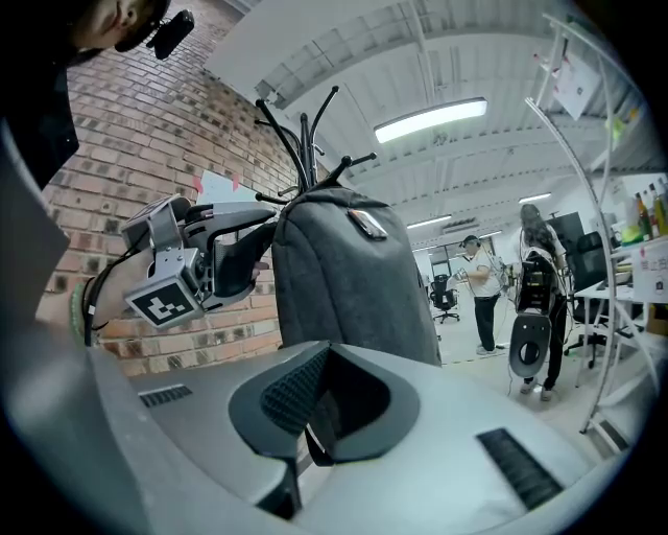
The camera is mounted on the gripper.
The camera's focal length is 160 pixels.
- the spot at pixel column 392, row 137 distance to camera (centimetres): 123.2
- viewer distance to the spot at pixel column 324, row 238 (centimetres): 17.2
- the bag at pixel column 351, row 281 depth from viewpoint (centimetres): 16.2
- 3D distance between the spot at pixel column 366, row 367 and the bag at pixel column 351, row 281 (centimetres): 9.6
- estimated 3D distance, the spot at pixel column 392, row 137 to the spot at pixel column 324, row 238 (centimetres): 172.2
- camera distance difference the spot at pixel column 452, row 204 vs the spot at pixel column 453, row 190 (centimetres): 53.8
